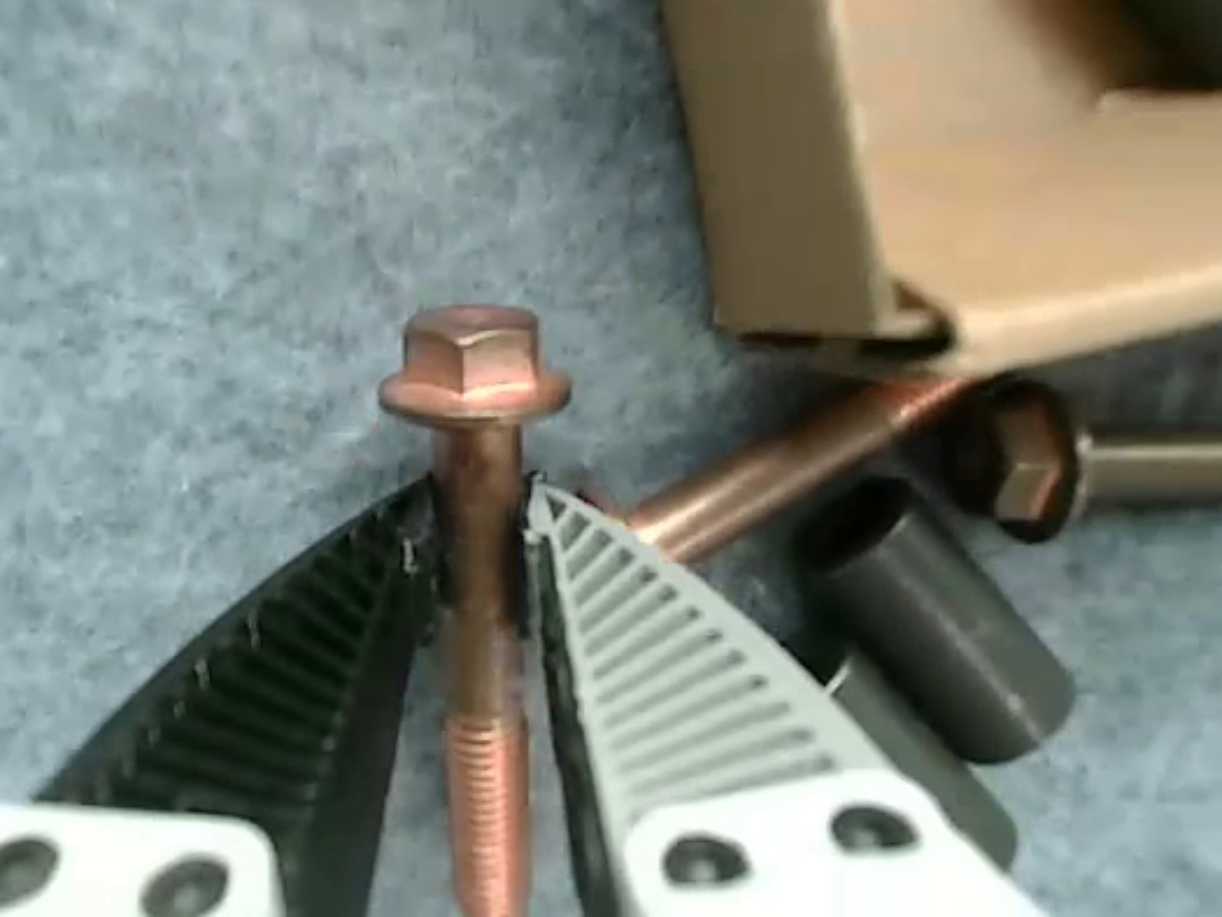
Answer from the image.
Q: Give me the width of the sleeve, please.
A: 1.7 cm.
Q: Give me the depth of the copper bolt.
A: 11.1 cm.
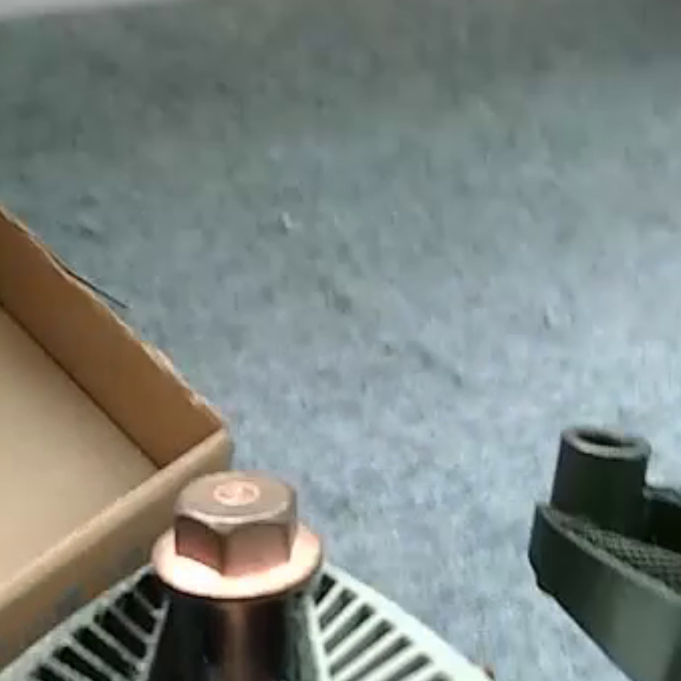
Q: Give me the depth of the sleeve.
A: 18.5 cm.
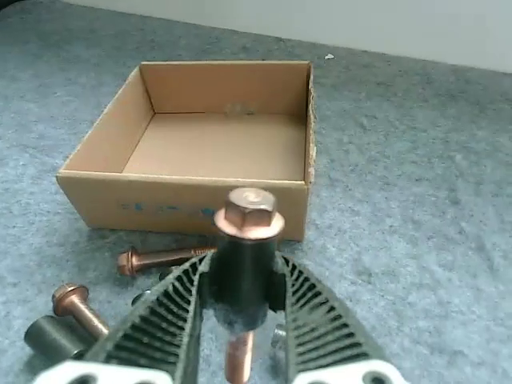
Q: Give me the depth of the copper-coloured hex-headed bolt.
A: 10.0 cm.
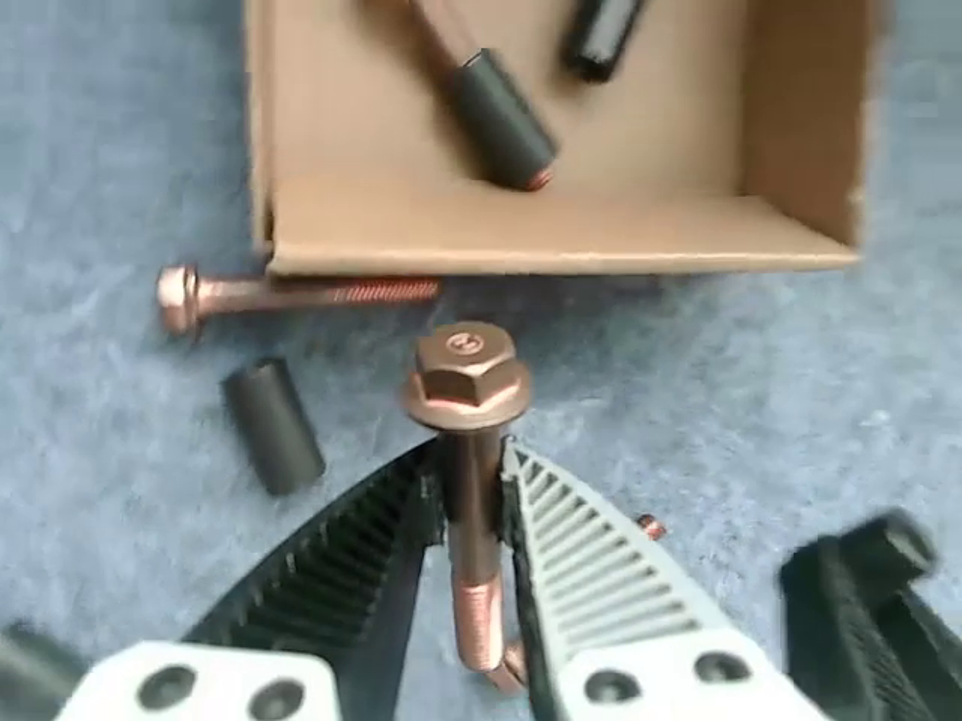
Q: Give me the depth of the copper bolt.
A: 10.5 cm.
